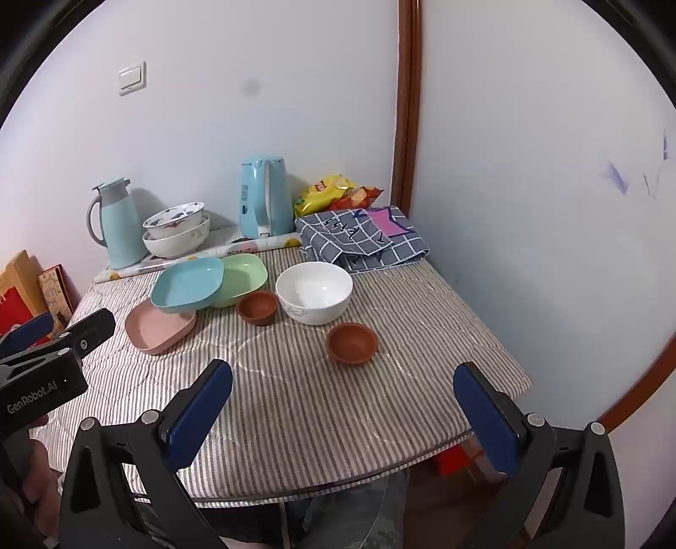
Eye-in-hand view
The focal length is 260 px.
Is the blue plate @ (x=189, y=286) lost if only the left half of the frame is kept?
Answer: no
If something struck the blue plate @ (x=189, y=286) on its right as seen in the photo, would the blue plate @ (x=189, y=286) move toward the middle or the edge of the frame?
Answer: the edge
